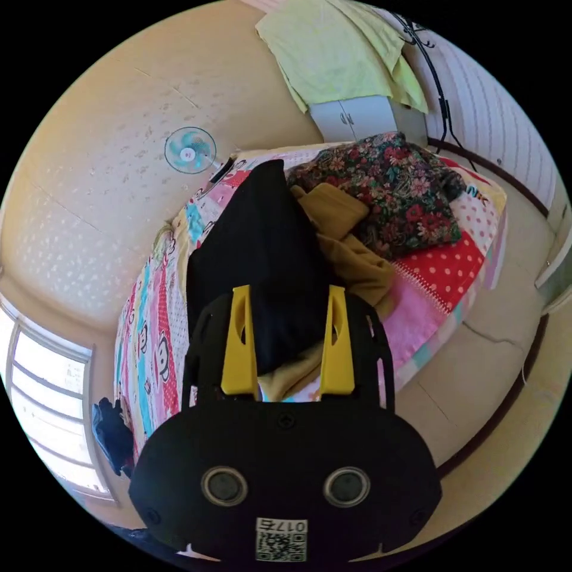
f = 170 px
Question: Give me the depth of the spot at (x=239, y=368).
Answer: roughly 6.6 centimetres

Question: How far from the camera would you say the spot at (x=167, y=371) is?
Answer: roughly 43.2 centimetres

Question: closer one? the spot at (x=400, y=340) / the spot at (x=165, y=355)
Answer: the spot at (x=400, y=340)

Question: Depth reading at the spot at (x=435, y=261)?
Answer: roughly 16.3 centimetres

